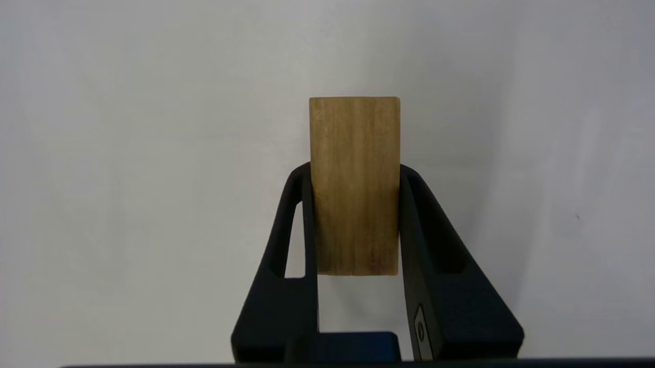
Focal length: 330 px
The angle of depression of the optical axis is 81 deg.
